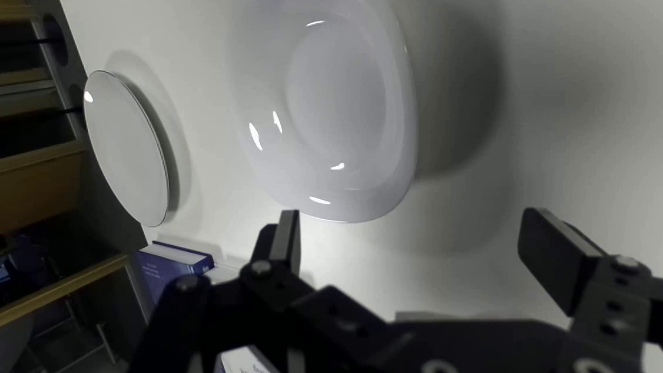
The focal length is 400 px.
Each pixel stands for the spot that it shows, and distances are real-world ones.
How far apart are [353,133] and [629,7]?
0.206 meters

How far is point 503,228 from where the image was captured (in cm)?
30.0

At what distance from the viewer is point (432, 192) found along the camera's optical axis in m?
0.328

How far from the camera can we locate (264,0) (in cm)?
33.4

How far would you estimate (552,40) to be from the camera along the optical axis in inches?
9.37

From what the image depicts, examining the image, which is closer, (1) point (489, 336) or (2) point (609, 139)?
(1) point (489, 336)

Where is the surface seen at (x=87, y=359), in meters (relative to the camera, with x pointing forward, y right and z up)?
(4.416, -2.635, -1.863)

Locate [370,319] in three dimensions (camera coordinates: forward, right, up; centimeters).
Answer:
(8.8, 0.8, -2.9)

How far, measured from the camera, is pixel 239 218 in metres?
0.539

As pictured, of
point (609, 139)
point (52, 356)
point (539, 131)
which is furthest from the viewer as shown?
point (52, 356)

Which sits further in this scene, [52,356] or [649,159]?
[52,356]

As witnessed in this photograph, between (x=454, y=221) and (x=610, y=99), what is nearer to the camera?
(x=610, y=99)

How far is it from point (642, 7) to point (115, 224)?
3.704m

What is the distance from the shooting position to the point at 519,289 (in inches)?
12.14

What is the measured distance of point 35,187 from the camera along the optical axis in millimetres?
3136

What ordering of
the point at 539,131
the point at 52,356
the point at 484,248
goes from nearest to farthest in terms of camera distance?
the point at 539,131 → the point at 484,248 → the point at 52,356

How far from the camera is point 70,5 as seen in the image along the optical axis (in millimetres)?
649

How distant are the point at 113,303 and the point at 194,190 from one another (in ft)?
13.478

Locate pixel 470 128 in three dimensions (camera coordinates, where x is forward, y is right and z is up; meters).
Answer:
(0.289, 0.100, 0.042)

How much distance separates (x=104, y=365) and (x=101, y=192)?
7.114ft

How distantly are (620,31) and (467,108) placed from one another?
9.6cm

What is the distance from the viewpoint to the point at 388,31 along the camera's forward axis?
0.280m

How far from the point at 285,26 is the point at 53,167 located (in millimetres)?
3438
